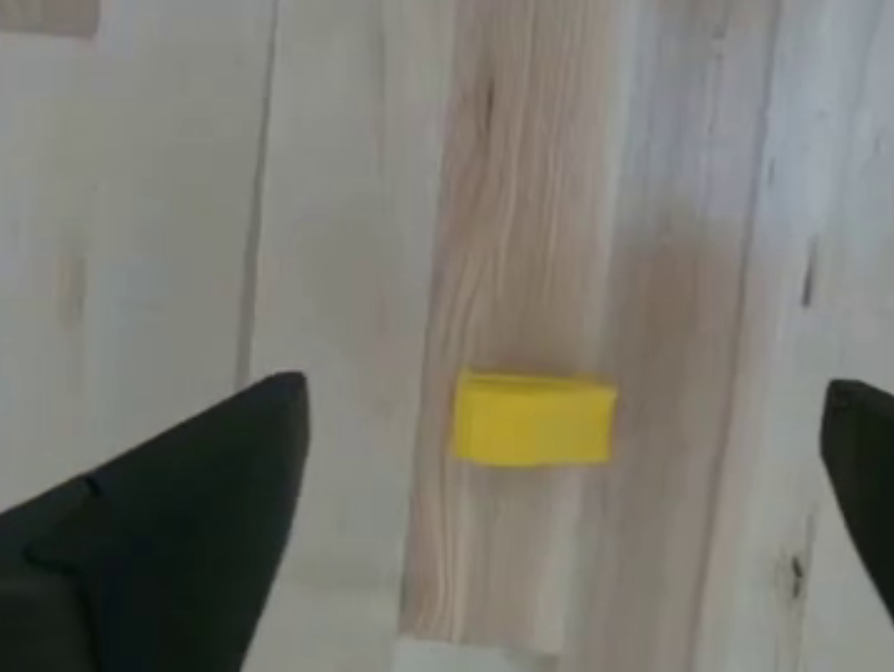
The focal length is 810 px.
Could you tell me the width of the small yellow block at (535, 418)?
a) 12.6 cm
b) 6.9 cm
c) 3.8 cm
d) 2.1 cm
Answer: d
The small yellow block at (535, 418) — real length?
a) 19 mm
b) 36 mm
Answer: b
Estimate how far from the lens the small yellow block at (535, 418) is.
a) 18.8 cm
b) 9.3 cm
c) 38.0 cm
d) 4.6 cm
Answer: a
